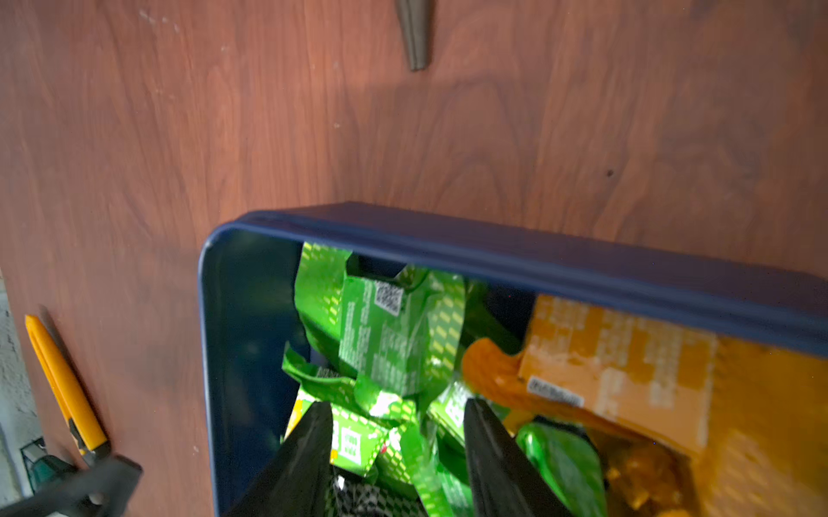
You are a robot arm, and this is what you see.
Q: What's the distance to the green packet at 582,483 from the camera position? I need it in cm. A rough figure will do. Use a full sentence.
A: From the viewpoint of this photo, the green packet at 582,483 is 7 cm away.
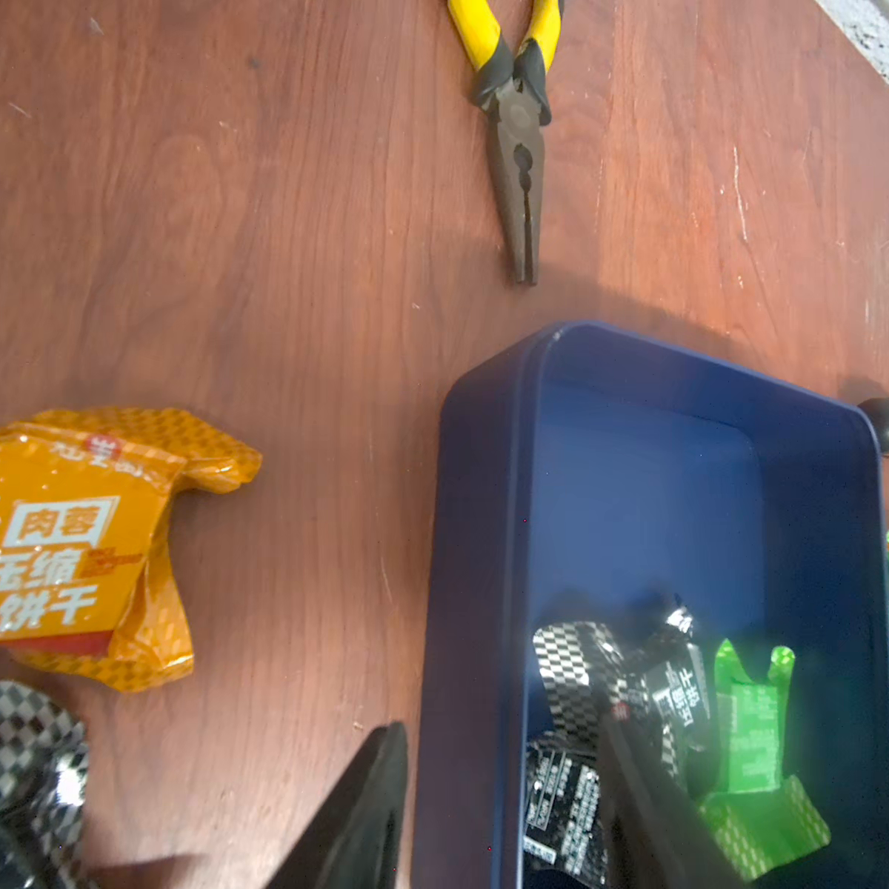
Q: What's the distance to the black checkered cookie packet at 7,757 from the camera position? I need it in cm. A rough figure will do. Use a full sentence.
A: From the viewpoint of this photo, the black checkered cookie packet at 7,757 is 11 cm away.
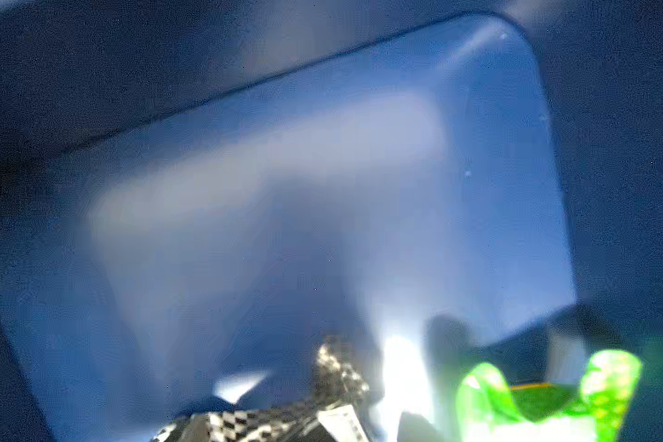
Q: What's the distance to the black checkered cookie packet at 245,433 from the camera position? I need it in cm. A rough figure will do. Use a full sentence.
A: From the viewpoint of this photo, the black checkered cookie packet at 245,433 is 10 cm away.
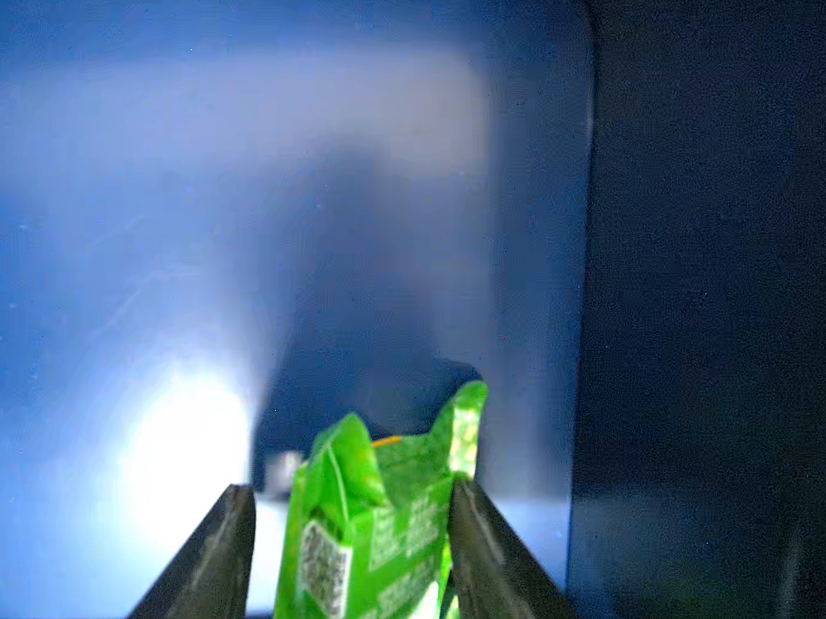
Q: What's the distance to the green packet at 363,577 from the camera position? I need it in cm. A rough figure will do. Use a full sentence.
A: From the viewpoint of this photo, the green packet at 363,577 is 7 cm away.
